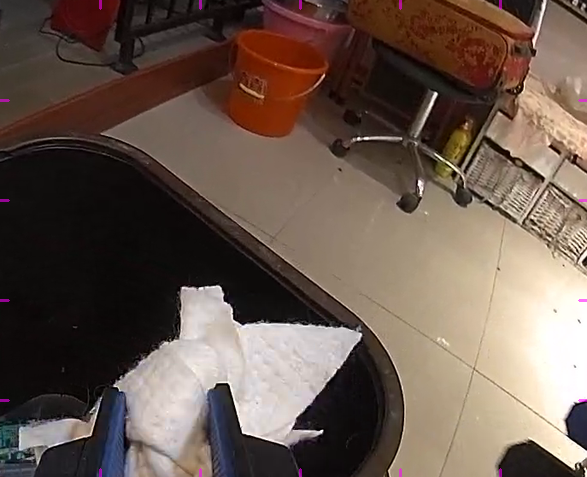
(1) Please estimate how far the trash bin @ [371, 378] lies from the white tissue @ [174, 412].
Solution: Just about 0.17 m.
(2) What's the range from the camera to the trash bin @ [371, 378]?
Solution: Depth: 0.27 m.
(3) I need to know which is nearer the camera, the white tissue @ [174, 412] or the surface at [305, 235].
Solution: The white tissue @ [174, 412] is closer.
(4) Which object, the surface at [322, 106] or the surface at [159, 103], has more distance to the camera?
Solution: The surface at [322, 106].
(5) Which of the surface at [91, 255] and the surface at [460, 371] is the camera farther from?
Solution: It would be the surface at [460, 371].
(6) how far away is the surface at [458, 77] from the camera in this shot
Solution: I'd estimate 1.33 m.
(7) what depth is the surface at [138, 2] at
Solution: I'd estimate 1.36 m.
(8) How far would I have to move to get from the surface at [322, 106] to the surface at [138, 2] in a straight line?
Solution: Looks like 0.80 m.
